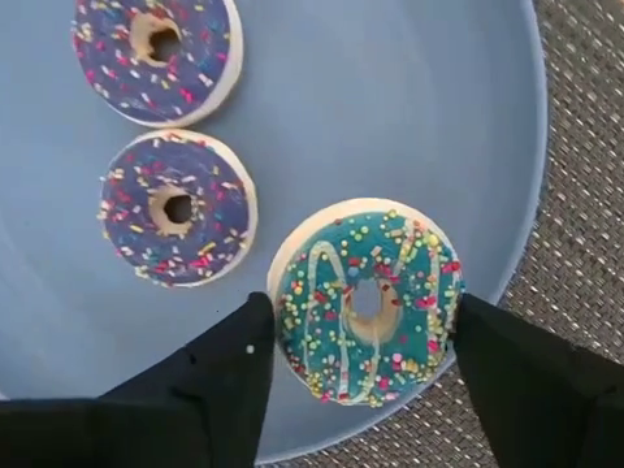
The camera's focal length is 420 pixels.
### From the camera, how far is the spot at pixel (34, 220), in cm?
15.3 cm

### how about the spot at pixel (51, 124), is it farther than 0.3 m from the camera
no

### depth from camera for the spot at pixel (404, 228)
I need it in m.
0.094 m

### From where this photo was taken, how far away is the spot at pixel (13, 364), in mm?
142 mm

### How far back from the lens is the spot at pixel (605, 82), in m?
0.132 m

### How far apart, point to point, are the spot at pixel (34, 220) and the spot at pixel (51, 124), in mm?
35 mm

